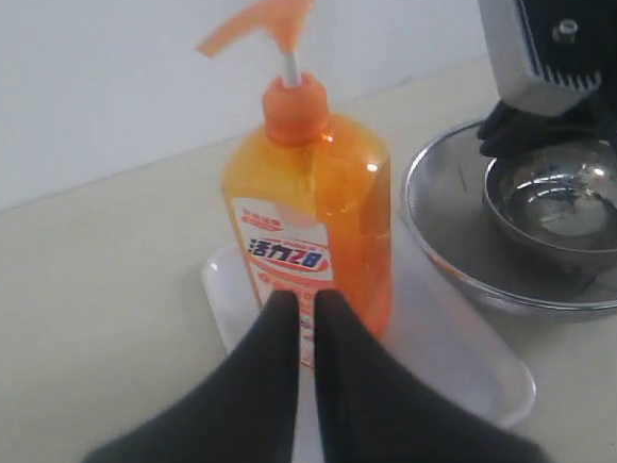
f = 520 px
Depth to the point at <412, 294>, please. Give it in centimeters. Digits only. 45.2
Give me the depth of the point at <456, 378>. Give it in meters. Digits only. 0.399
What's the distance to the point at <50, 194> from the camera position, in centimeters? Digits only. 60.0
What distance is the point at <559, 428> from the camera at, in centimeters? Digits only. 36.8
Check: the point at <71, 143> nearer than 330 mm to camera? no
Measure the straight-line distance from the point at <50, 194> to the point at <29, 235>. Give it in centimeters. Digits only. 6.3
